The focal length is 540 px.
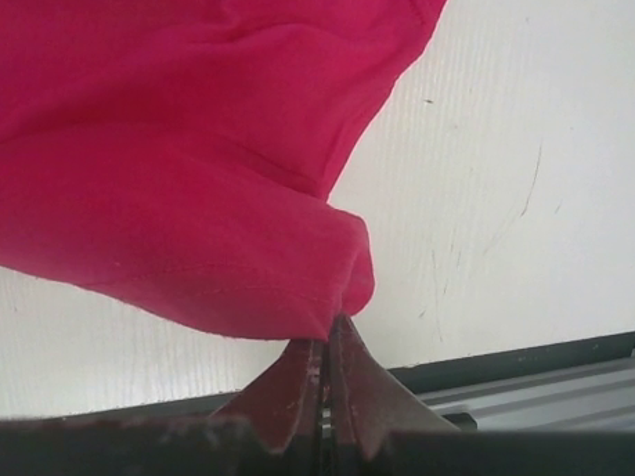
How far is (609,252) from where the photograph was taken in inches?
15.93

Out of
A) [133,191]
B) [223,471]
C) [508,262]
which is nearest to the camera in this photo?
[223,471]

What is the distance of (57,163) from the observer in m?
0.24

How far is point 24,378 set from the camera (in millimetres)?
304

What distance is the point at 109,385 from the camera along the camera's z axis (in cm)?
32.1

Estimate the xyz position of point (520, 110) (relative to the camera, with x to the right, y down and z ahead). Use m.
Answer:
(0.128, -0.080, 0.340)

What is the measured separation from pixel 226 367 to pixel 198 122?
157 millimetres

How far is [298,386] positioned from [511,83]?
29.5 cm

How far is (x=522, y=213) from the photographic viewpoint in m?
0.37

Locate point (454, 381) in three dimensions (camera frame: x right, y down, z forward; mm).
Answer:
(104, 108, 403)

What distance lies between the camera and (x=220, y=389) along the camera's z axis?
344 mm

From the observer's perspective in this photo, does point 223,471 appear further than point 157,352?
No

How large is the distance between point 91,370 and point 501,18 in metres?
0.31

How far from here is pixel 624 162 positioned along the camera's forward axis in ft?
1.24

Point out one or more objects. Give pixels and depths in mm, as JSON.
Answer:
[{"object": "tee", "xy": [136, 101], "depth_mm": 252}, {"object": "bench", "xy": [537, 129], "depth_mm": 348}]

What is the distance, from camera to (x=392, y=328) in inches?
14.42

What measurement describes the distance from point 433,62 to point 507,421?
0.29 metres

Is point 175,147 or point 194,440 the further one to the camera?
point 175,147
